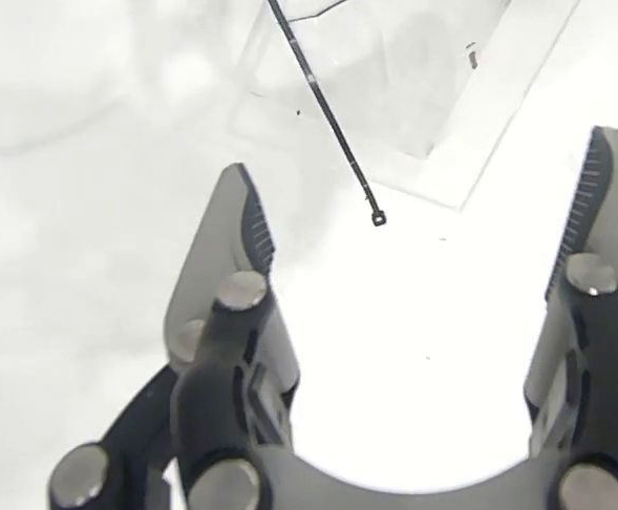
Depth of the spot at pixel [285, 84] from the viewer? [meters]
0.194m or so.

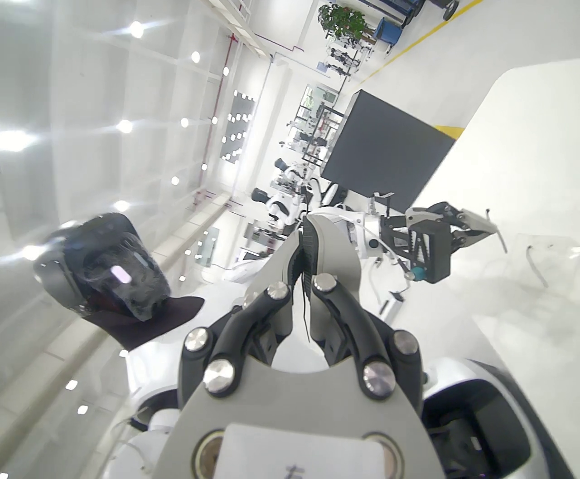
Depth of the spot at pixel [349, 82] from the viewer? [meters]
5.522m or so.

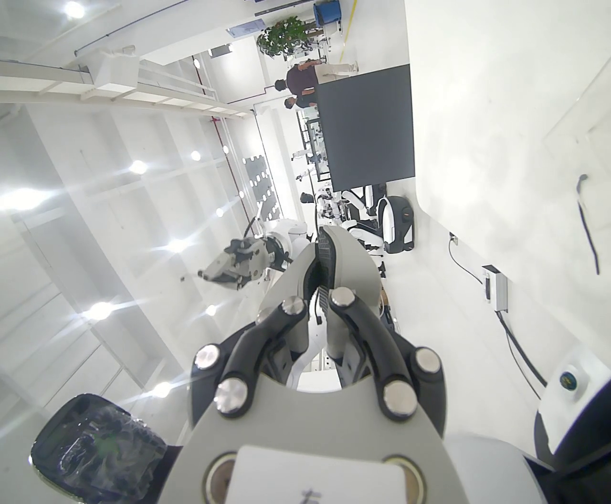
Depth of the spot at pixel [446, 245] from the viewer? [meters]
2.007m or so.

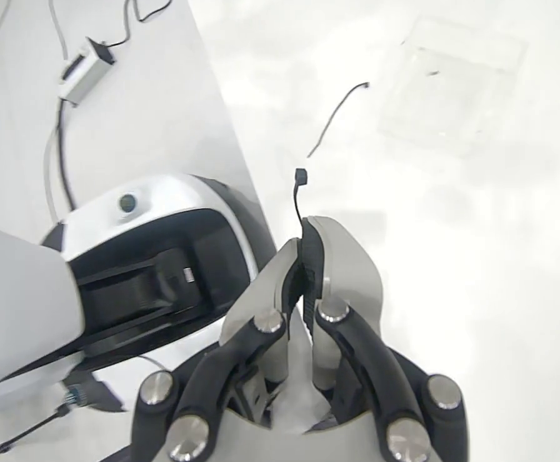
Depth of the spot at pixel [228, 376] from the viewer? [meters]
0.072m or so.

